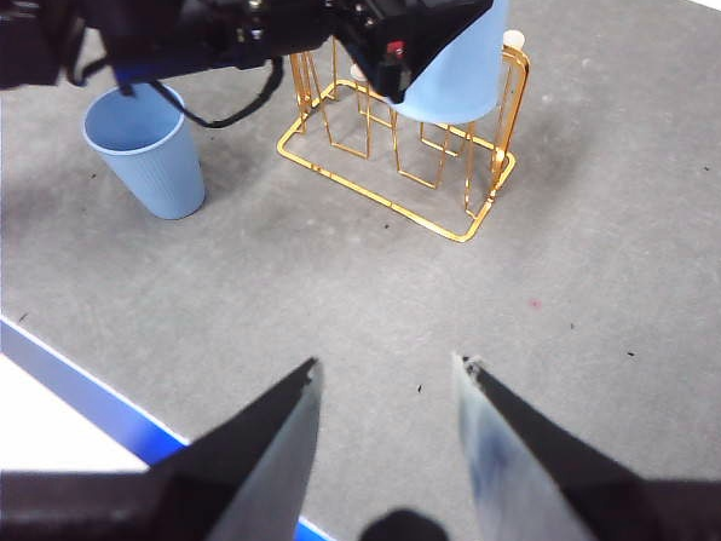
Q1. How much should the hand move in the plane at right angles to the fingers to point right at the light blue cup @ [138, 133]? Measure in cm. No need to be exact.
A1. left 23 centimetres, up 1 centimetre

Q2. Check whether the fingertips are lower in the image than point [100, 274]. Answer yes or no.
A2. yes

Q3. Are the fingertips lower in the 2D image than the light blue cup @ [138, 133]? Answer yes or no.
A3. yes

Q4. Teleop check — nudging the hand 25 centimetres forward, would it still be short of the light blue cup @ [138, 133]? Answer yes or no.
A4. yes

